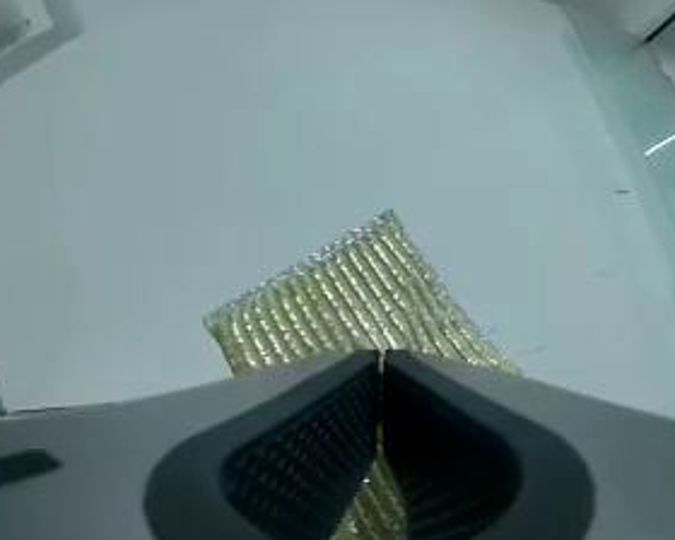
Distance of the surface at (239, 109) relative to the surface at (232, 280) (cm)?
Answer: Around 43.7 cm
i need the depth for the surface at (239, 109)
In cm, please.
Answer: Around 87.1 cm
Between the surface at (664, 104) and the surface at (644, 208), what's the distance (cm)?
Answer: Around 77.3 cm
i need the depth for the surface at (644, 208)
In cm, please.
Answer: Around 113.5 cm
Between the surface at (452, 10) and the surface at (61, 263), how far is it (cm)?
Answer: Around 152.0 cm
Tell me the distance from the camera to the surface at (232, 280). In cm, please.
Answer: Around 79.1 cm
